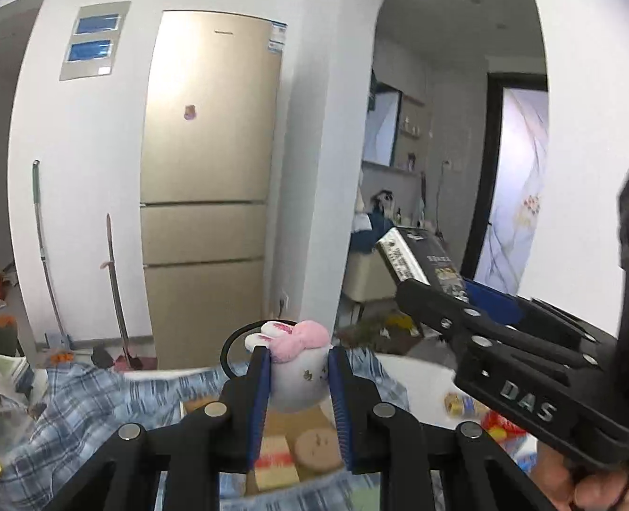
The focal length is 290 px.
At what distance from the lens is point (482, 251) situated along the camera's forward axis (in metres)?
1.84

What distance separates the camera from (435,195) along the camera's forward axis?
2.15 m

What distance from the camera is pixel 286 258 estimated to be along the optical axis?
168.1 centimetres

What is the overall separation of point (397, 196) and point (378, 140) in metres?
0.46

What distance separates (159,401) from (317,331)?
427 millimetres

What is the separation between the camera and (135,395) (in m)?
0.39

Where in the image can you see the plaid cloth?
(62,438)

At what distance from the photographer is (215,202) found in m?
1.08

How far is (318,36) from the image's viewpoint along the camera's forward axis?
1.25 m

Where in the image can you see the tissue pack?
[417,258]

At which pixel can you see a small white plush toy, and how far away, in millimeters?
(301, 378), 115 millimeters

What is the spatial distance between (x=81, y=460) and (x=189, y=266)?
3.048 ft

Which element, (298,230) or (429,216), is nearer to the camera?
(298,230)

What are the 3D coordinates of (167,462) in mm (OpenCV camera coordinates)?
(-40, 56, 57)

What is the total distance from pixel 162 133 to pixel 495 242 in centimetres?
203.3

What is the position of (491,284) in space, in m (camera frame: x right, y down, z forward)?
(1.260, 0.177, 1.773)

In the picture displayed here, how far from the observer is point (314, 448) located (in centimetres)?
35.6

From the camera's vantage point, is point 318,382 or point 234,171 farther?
point 234,171

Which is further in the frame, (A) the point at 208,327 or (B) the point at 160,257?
(A) the point at 208,327

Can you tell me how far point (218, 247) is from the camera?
44.93 inches
